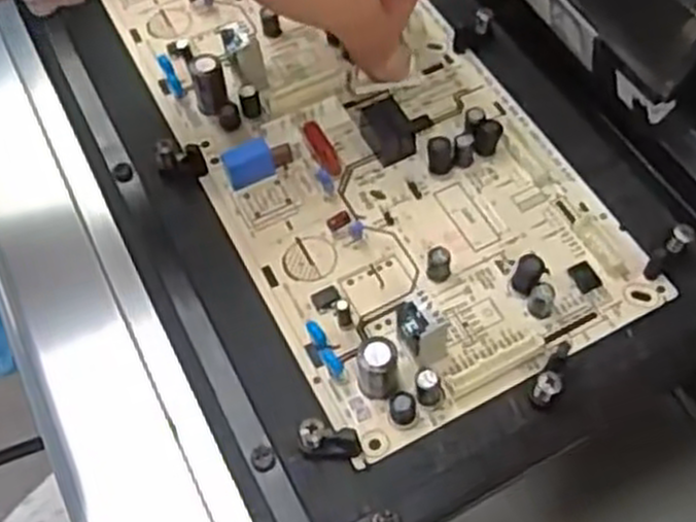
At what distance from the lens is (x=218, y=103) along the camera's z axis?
33.8 cm

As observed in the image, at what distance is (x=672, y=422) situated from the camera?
370 millimetres

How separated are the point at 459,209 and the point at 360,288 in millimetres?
51

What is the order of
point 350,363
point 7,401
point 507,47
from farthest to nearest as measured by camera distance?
point 7,401 → point 507,47 → point 350,363

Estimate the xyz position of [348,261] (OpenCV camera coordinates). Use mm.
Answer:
(0, 0, 306)

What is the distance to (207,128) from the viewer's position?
348mm

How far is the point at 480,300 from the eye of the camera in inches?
11.55

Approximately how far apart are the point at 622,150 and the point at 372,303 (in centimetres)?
12.2

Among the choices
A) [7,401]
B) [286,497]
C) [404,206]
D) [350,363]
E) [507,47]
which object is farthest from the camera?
[7,401]

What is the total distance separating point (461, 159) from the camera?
0.322 meters

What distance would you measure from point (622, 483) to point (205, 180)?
22.6cm

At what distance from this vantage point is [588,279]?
294 millimetres

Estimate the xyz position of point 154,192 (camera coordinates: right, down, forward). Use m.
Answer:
(-0.076, -0.027, 0.331)

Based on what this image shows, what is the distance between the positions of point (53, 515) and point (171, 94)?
1.014ft

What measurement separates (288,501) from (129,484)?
1.363 feet

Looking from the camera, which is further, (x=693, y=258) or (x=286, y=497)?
(x=693, y=258)

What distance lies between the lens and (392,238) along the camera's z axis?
0.310 m

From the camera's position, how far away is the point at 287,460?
26.7 cm

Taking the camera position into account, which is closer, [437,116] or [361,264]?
[361,264]

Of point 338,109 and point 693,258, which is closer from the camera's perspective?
point 693,258

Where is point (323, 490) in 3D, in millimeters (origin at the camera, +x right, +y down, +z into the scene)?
(-8, 73, 263)

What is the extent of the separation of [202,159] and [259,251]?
4.9 centimetres

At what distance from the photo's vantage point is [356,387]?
279 millimetres
